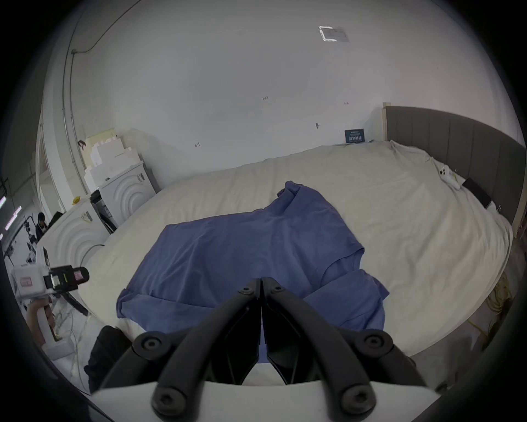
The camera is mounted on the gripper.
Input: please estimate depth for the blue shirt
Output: 13.8 inches
